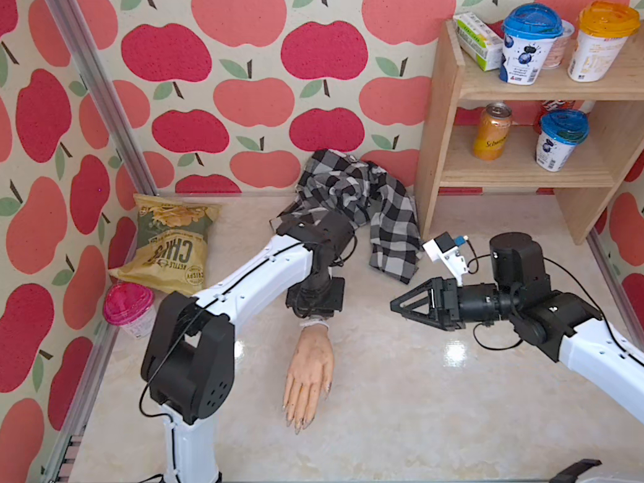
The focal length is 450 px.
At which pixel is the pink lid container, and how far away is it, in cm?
(124, 302), 90.7 cm
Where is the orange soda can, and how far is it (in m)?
(493, 127), 0.931 m
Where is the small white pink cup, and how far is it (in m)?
(555, 61), 0.840 m
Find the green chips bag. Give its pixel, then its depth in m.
(171, 252), 1.016 m
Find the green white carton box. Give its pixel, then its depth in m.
(479, 42), 0.834 m
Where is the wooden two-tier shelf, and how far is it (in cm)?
(477, 130), 96.6 cm
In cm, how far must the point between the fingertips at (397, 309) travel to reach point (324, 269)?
13.7
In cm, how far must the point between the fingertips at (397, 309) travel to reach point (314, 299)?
14.7
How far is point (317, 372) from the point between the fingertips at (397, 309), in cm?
19.1
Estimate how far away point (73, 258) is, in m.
0.92
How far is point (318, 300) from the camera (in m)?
0.79
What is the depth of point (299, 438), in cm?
84.0
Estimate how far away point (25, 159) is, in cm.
78.7
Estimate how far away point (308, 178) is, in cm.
115.3
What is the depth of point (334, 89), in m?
1.04
